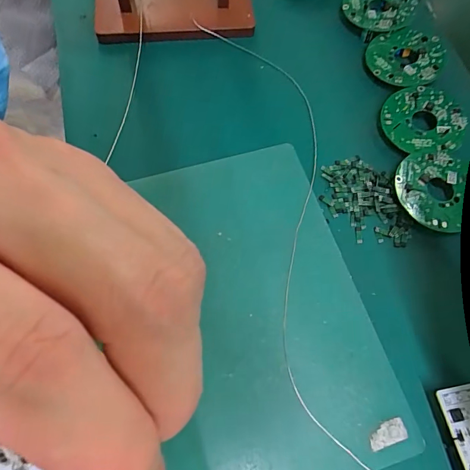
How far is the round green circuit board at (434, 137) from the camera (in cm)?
29.7
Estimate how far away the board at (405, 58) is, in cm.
32.2
